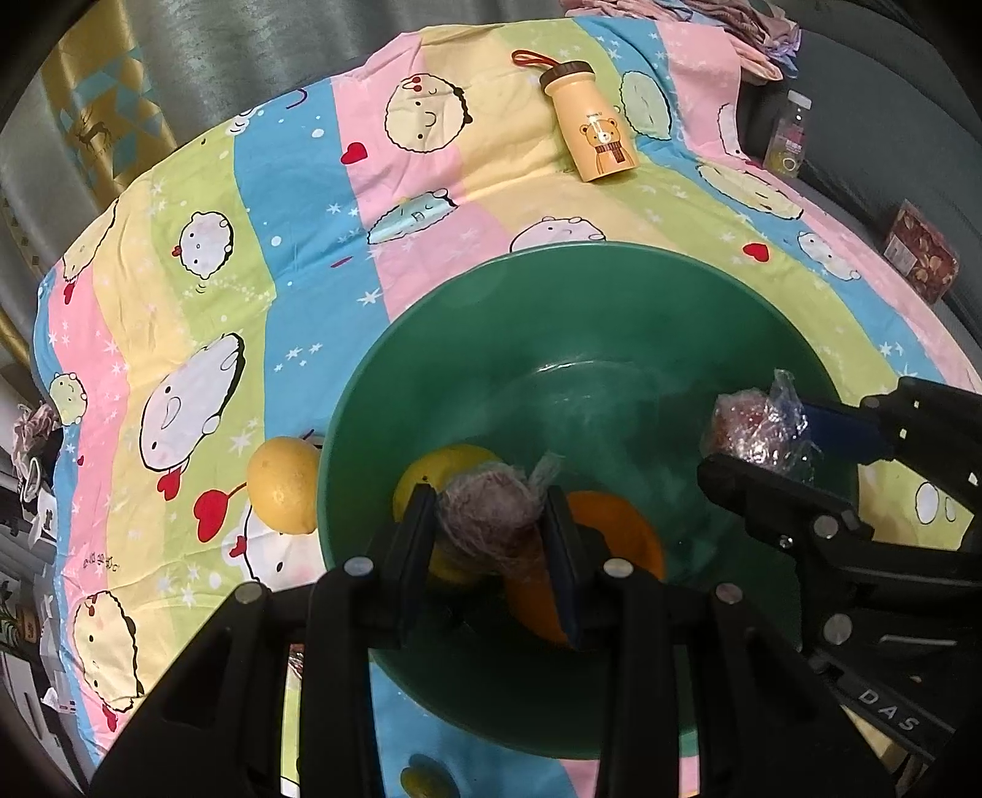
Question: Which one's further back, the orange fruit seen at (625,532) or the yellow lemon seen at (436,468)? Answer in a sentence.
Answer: That's the yellow lemon.

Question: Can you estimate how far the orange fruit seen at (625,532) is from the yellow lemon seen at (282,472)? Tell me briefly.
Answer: Around 6.5 inches, point to point.

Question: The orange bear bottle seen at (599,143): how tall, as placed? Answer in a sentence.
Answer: I'd say 4.4 inches.

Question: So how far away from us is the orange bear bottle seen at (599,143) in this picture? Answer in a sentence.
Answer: That's 12.0 inches.

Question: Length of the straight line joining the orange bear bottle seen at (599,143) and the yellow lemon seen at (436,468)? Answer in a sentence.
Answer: I get 13.9 inches.

